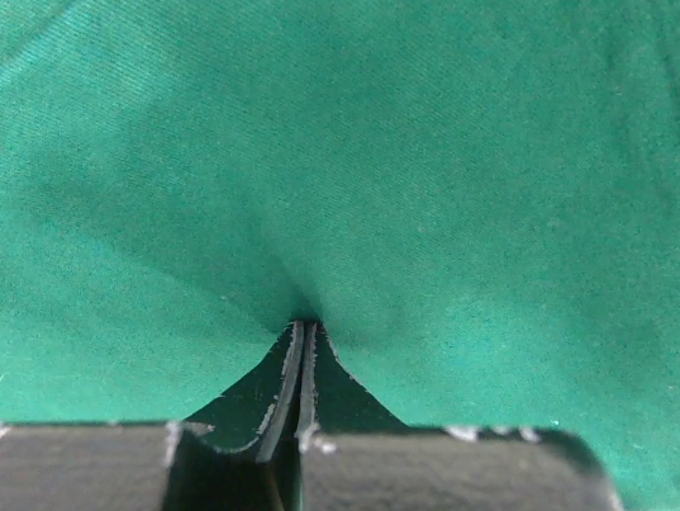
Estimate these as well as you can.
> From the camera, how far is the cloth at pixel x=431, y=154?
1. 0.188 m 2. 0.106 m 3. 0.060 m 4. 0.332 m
2.
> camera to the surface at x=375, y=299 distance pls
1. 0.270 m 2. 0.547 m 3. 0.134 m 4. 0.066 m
3.
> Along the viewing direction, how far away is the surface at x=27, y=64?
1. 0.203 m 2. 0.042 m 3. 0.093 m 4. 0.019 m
3.
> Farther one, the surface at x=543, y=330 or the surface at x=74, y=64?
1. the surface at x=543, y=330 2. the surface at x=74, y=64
1.
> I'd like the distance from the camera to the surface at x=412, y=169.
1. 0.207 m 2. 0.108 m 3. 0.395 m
2.
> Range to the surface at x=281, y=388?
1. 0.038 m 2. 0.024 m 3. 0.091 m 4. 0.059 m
3.
